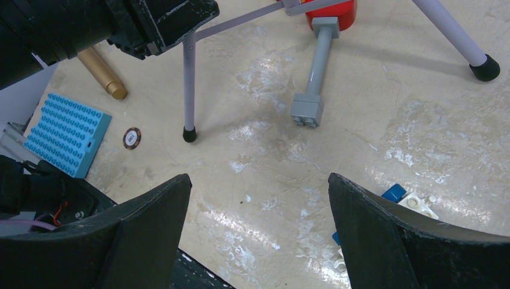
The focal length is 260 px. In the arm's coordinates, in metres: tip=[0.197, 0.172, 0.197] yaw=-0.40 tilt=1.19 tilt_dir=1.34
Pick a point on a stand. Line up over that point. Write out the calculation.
Stand: at (484, 66)
Where the gripper would land: (319, 218)
Offset right in the picture ~ 0.185 m
Offset up in the picture ~ 0.139 m
Picture right, in the arm's axes = (cos(yaw), sin(yaw)) = (cos(-0.40), sin(-0.40)) = (0.921, -0.389)
Picture up, in the arm's axes = (-sin(yaw), cos(yaw)) = (0.389, 0.921)
Move = offset right * picture right + offset up * picture up = 0.185 * (0.921, -0.389) + 0.139 * (0.389, 0.921) = (0.224, 0.056) m
Goal = tip + move = (0.197, 0.172) + (0.224, 0.056) = (0.421, 0.228) m
Length of the move = sqrt(0.224**2 + 0.056**2) = 0.231 m
Already lined up (within 0.02 m)? 0.231 >= 0.02, so no
